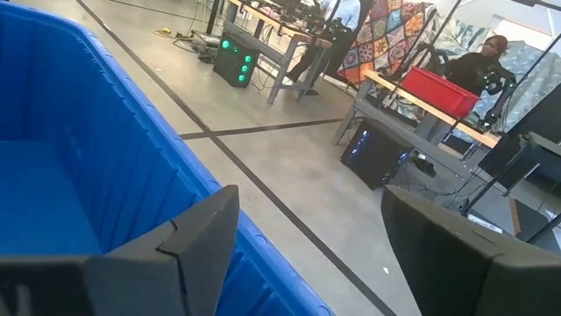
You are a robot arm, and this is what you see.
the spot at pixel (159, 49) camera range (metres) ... 3.36
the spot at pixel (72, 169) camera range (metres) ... 0.40
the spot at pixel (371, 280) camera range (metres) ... 1.67
